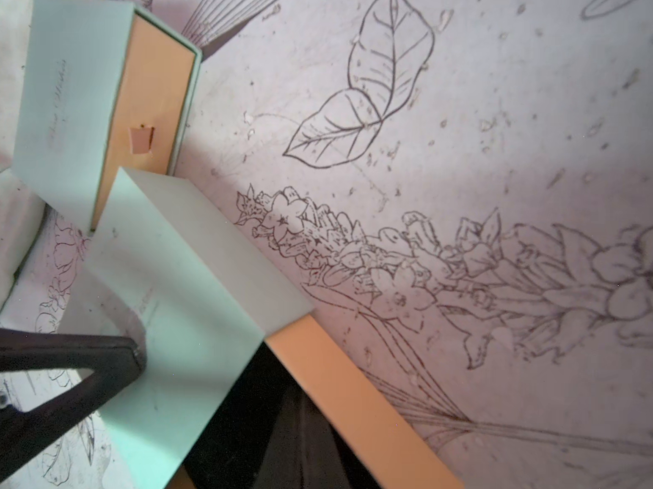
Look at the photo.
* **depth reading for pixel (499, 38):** 3.5 in
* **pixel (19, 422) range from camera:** 4.0 in
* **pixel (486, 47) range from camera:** 3.6 in
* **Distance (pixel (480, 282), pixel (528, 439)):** 1.8 in
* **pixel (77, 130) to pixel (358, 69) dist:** 4.9 in
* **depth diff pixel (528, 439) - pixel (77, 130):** -1.0 in
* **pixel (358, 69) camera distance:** 4.2 in
